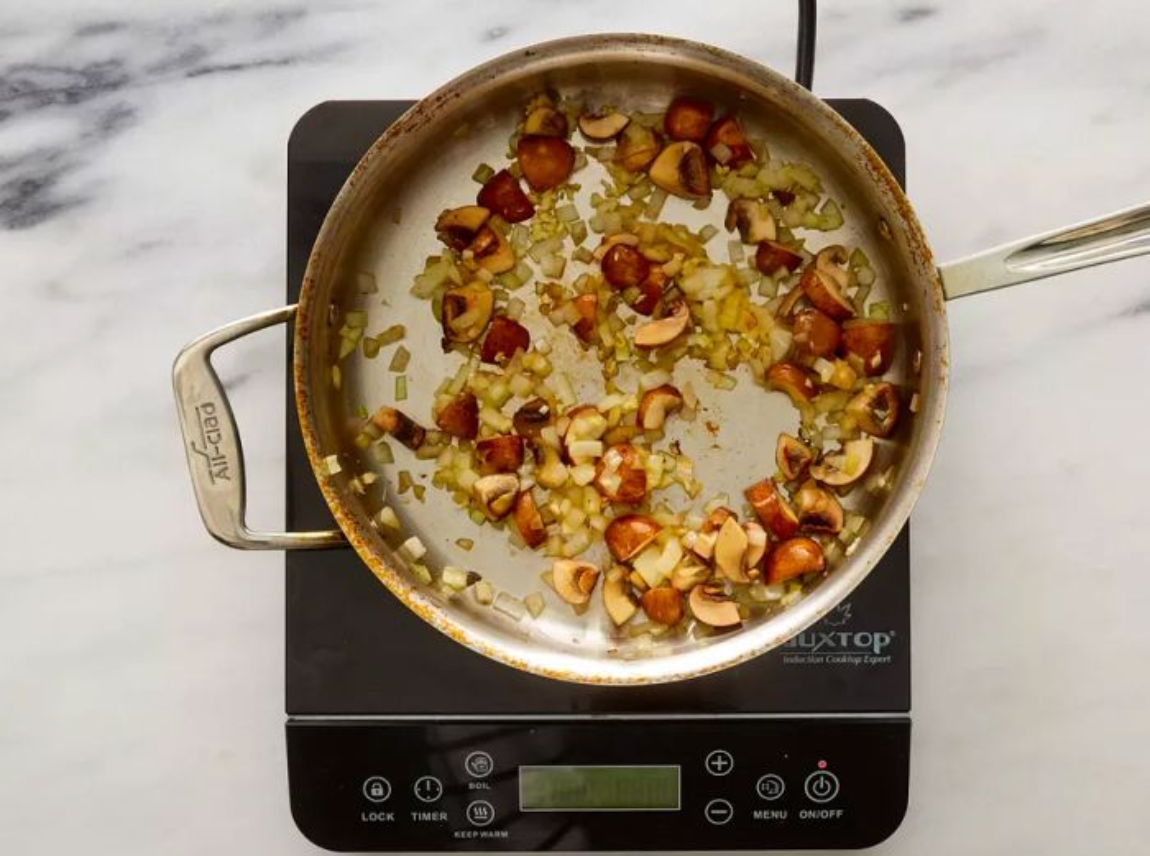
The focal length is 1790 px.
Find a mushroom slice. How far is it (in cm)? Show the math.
Location: (828, 283)
Edges: (823, 248), (835, 319)
Apparent span = sqrt((835 - 823)^2 + (319 - 248)^2) = 72 px
True span: about 3.2 cm
Distance = focal length * true span / apparent span = 1790 * 3.2 / 72 = 79.6 cm
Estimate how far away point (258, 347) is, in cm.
83.5
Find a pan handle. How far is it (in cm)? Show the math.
Location: (225, 442)
Edges: (202, 337), (248, 547)
Apparent span = sqrt((248 - 202)^2 + (547 - 337)^2) = 215 px
True span: about 9.1 cm
Distance = focal length * true span / apparent span = 1790 * 9.1 / 215 = 75.8 cm
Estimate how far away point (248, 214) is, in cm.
83.7
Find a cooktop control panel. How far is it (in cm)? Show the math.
Location: (598, 781)
Edges: (293, 786), (904, 781)
Apparent span = sqrt((904 - 293)^2 + (786 - 781)^2) = 611 px
True span: about 27.6 cm
Distance = focal length * true span / apparent span = 1790 * 27.6 / 611 = 80.9 cm
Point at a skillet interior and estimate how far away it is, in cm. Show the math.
Location: (738, 414)
Edges: (329, 503), (876, 158)
Apparent span = sqrt((876 - 329)^2 + (503 - 158)^2) = 647 px
True span: about 29.3 cm
Distance = focal length * true span / apparent span = 1790 * 29.3 / 647 = 81.1 cm
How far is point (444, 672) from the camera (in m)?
0.806
